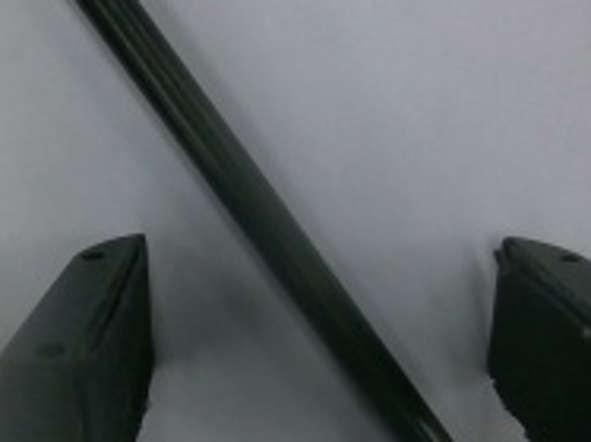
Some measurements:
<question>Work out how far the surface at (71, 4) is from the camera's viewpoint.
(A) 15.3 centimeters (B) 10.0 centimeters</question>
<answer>(B)</answer>
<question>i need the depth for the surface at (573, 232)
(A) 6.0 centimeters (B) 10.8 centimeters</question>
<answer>(B)</answer>
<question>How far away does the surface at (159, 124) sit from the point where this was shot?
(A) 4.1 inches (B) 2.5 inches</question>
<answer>(A)</answer>
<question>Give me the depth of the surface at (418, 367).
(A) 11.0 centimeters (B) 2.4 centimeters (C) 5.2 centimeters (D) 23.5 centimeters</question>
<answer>(A)</answer>
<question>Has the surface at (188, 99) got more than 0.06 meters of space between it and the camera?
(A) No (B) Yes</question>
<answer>(B)</answer>
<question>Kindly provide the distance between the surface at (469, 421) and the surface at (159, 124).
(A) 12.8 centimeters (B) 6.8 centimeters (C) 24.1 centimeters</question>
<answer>(B)</answer>
